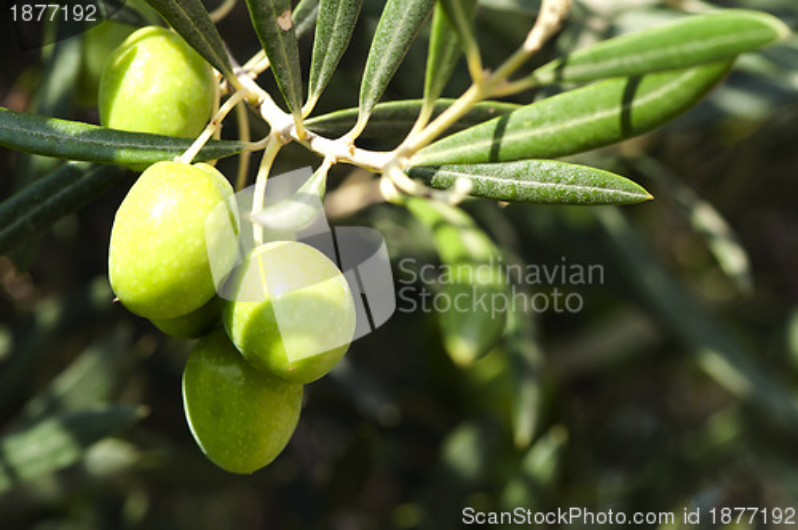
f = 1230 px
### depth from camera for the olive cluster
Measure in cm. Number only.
18.8

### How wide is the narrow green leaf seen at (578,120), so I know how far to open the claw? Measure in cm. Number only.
0.9

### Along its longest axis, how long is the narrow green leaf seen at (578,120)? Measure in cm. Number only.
5.0

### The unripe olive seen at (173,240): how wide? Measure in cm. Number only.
1.9

